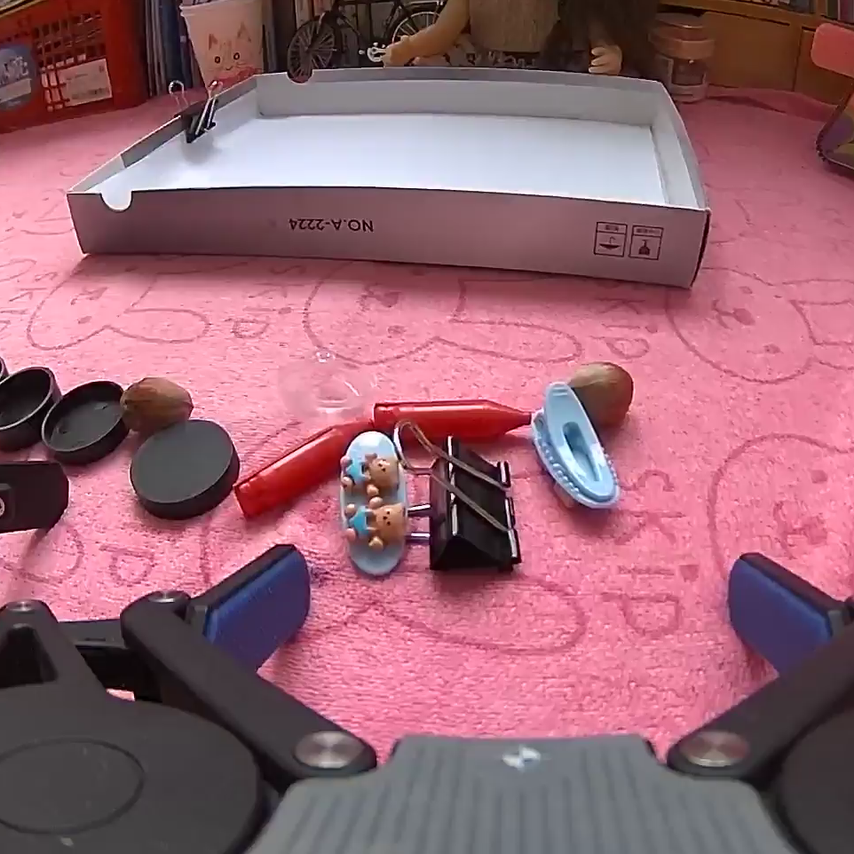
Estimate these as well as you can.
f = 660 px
**With col = int(2 * x / width), which index would the blue hair clip near (564, 438) get, column 0 or column 1?
1) column 1
2) column 0**
1

**Pushing it toward the image centre, which direction does the blue hair clip near (564, 438) go: left or right?
1) left
2) right**
1

